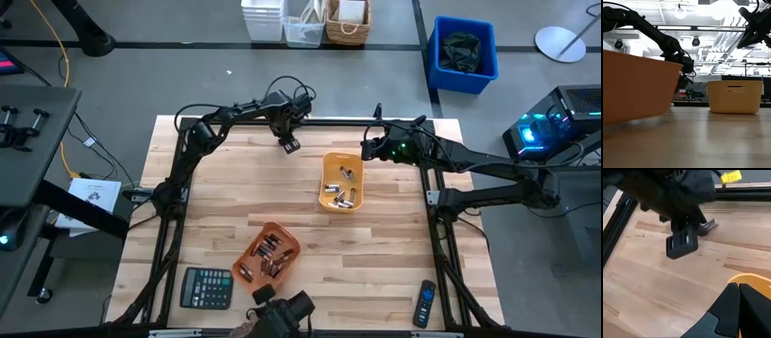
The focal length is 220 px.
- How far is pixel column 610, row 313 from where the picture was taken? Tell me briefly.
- Somewhere near 56.2 cm.
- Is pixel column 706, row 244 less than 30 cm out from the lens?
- no
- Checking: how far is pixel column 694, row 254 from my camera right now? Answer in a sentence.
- The depth is 46.1 cm.
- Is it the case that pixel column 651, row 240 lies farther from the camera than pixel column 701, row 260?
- yes
